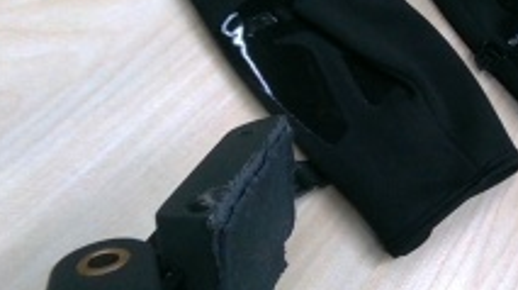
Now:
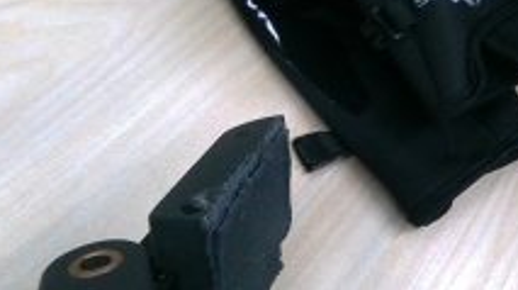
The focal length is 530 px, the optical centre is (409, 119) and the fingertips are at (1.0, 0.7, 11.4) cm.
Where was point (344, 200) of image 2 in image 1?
[320, 232]
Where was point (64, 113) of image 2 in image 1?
[30, 149]
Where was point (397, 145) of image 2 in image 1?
[376, 172]
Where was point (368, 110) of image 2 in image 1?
[346, 139]
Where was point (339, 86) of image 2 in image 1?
[316, 114]
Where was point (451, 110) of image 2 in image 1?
[428, 140]
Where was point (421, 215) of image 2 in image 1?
[400, 245]
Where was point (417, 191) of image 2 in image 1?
[396, 219]
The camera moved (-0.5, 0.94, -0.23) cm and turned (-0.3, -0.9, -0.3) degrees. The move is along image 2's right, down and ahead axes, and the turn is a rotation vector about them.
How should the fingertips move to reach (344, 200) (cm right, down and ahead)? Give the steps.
In image 1: (320, 232)
Lens distortion: small
Corrected for the turn = (320, 232) rotated by (0.3, 0.9, 0.3) degrees = (328, 228)
Parallax in y = 228 - 200 = 28 px
Pixels from centre = 228 - 119 = 109 px
Depth = (focal length * move down - pixels from centre * move ahead) / parallax = (530 * 0.94 - 109 * (-0.23)) / 28 = (498.2 - (-25.07)) / 28 = 523.27 / 28 = 18.7 cm
Right of the camera = (x - centre x) * depth / focal length = (344 - 409) * 18.7 / 530 = -2.3 cm
Down from the camera = (y - centre y) * depth / focal length = (200 - 119) * 18.7 / 530 = 2.9 cm
From the fingertips = (right, down, depth) - fingertips = (-2.3, 2.9, 18.7) - (1.0, 0.7, 11.4) = (-3.3, 2.2, 7.3) cm
Between the fingers? no
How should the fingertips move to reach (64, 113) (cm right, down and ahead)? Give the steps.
In image 1: (30, 149)
Lens distortion: small
Corrected for the turn = (30, 149) rotated by (0.3, 0.9, 0.3) degrees = (42, 144)
Parallax in y = 144 - 113 = 31 px
Pixels from centre = 144 - 119 = 25 px
Depth = (focal length * move down - pixels from centre * move ahead) / parallax = (530 * 0.94 - 25 * (-0.23)) / 31 = (498.2 - (-5.75)) / 31 = 503.95 / 31 = 16.3 cm
Right of the camera = (x - centre x) * depth / focal length = (64 - 409) * 16.3 / 530 = -10.6 cm
Down from the camera = (y - centre y) * depth / focal length = (113 - 119) * 16.3 / 530 = -0.2 cm
From the fingertips = (right, down, depth) - fingertips = (-10.6, -0.2, 16.3) - (1.0, 0.7, 11.4) = (-11.6, -0.9, 4.9) cm
Between the fingers? no
